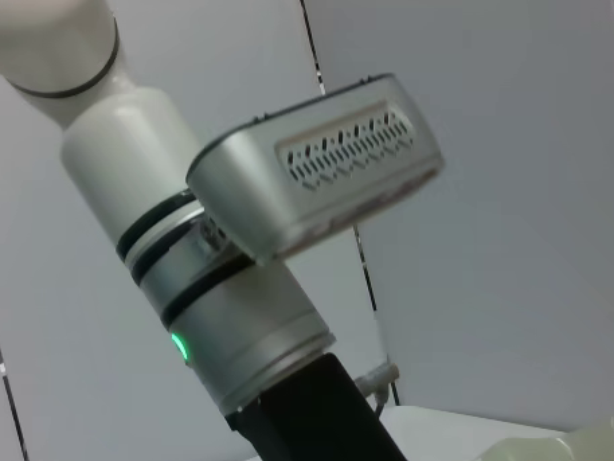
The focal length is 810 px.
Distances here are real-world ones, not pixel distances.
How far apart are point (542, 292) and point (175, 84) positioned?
1.443 ft

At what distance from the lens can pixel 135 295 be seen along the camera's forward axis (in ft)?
2.787

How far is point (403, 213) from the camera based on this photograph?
86.1cm

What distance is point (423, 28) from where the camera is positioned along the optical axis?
77.3 cm

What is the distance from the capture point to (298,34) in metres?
0.942

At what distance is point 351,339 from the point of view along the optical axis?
939 mm

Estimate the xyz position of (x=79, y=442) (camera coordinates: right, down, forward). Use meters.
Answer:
(-0.230, 0.215, 0.817)

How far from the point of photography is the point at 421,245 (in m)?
0.847

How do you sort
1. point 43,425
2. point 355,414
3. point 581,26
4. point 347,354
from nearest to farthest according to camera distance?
point 355,414
point 581,26
point 43,425
point 347,354

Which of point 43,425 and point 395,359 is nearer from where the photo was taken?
point 43,425

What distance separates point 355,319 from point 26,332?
14.26 inches

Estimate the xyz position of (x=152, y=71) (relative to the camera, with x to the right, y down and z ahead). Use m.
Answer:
(-0.164, -0.168, 0.872)

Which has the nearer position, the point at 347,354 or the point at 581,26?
the point at 581,26

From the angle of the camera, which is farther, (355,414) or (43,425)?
(43,425)

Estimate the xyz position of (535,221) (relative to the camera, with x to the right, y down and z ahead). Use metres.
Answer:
(0.194, -0.008, 0.697)

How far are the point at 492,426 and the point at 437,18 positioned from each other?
1.267 feet

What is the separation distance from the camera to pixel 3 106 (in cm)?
81.3

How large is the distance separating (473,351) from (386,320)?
150 mm

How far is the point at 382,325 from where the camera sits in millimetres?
947

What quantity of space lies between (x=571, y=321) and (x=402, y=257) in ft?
0.768

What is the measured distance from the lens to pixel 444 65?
75.7 cm

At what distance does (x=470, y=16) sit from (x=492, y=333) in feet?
0.955

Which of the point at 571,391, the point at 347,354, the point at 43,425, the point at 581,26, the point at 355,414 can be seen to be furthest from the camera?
the point at 347,354
